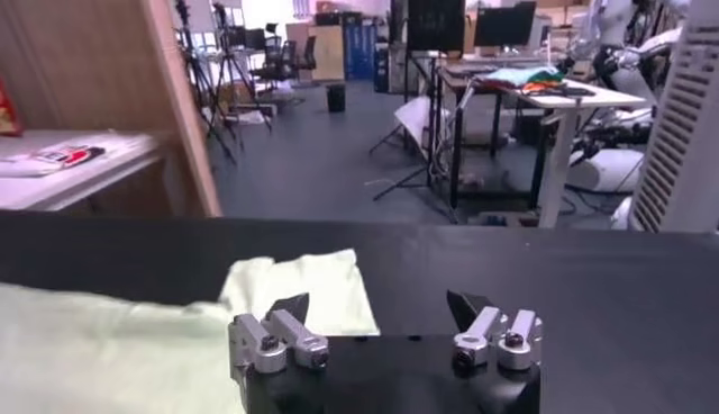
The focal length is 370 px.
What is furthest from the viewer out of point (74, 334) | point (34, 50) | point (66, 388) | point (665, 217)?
point (34, 50)

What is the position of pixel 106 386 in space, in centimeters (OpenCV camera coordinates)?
(-22.3, 15.2, 32.0)

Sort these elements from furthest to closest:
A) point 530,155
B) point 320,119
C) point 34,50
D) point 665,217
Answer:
point 320,119 → point 530,155 → point 34,50 → point 665,217

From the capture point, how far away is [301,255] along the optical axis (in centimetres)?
49.5

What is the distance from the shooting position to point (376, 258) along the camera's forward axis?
48.1 cm

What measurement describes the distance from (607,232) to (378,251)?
322 mm

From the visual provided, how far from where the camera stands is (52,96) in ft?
4.416

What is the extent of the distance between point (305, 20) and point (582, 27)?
533.0 centimetres

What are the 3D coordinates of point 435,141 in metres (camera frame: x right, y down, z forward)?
(0.458, -0.444, 2.291)

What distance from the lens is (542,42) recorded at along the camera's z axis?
4.171m

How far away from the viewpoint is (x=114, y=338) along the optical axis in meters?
0.369

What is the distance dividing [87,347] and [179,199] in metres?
0.976

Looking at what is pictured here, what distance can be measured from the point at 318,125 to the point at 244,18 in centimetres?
292.5

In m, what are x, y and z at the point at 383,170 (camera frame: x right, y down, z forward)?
(0.180, -0.343, 3.003)

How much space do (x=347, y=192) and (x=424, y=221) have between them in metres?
0.676

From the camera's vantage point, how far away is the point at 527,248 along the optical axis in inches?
19.11

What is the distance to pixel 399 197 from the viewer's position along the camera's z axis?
2.515 m

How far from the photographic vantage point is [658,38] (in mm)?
1947

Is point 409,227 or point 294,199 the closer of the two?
point 409,227

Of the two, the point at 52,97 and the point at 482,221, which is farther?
the point at 482,221

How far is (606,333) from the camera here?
0.352m

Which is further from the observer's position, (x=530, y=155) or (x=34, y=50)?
(x=530, y=155)

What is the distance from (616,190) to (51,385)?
109.33 inches
